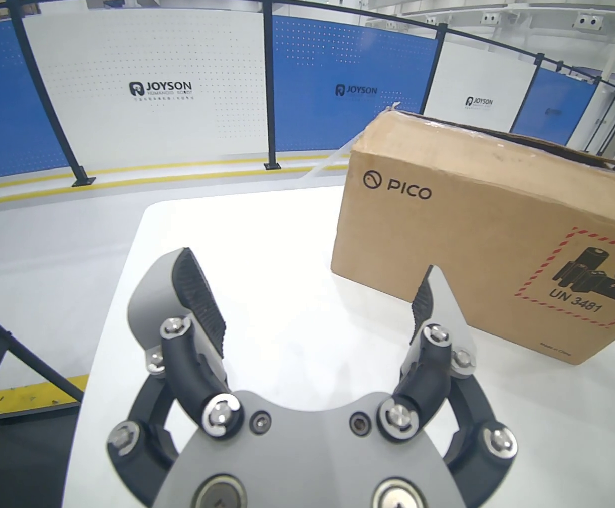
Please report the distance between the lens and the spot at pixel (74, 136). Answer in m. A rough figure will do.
Around 1.59 m
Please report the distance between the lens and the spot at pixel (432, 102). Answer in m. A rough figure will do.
Around 2.18 m
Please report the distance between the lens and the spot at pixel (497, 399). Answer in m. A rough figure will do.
Around 0.20 m
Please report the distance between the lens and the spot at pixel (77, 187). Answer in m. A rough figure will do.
Around 1.67 m
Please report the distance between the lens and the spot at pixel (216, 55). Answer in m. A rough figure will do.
Around 1.59 m
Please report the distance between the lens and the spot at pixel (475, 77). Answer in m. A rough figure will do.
Around 2.10 m
